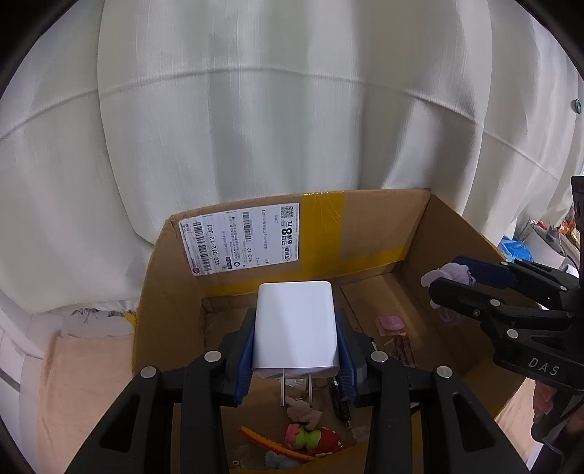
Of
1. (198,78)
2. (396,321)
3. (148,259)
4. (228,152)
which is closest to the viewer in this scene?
(198,78)

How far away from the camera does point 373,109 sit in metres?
0.20

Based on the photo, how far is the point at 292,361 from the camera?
0.285 feet

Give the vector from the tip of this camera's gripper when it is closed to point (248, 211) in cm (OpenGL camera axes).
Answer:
(-4.8, 7.8, -8.9)

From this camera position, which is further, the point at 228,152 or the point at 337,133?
the point at 337,133

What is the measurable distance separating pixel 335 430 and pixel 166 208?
11.31 inches

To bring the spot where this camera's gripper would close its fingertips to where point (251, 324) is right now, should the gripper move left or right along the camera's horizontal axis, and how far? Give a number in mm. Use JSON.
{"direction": "left", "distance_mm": 20}

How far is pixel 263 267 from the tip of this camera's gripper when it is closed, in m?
0.14

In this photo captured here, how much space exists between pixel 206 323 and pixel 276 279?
0.11 metres

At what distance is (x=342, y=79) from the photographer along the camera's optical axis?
0.17 metres

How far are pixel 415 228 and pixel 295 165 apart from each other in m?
0.20

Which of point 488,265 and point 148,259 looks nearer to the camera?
point 488,265

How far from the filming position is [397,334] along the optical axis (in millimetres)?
268

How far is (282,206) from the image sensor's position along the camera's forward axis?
0.23m

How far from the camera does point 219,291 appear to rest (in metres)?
0.27

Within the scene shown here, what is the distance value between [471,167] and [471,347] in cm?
23.4

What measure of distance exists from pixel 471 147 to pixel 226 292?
0.35 m

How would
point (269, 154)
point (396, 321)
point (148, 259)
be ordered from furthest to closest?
point (396, 321)
point (148, 259)
point (269, 154)

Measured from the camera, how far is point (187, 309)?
20.6cm

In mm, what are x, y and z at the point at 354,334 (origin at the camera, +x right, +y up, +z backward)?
(26, -35, -93)

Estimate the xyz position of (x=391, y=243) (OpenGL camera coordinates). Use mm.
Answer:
(139, 17, -305)

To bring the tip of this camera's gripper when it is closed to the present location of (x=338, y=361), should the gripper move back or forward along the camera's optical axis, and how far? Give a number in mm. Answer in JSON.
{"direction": "back", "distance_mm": 41}

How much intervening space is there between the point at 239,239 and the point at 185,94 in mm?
155

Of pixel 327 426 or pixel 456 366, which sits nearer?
pixel 327 426

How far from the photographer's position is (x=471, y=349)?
0.21 metres

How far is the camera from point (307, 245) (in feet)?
0.87

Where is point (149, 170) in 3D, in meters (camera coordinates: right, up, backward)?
(-0.124, 0.071, -0.149)
